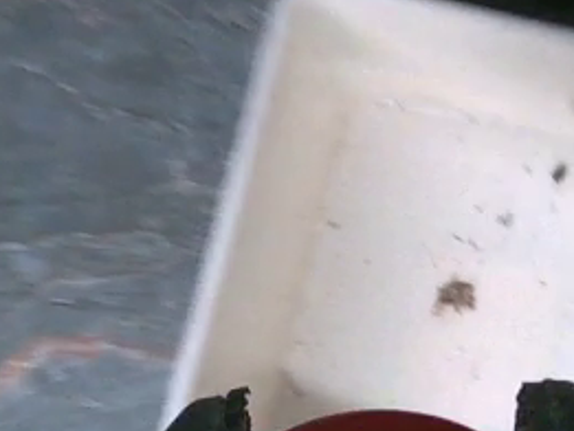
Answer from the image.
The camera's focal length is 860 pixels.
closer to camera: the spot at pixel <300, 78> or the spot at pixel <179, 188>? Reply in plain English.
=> That would be the spot at pixel <300, 78>.
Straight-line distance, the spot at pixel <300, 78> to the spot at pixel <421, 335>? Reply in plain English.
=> Looks like 0.080 m.
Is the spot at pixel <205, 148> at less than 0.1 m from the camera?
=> No
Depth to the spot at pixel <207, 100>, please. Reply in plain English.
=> I'd say 0.231 m.
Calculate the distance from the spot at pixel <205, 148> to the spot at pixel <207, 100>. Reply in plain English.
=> Best guess: 0.013 m.
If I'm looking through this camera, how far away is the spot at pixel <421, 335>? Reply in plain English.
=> It's about 0.218 m away.
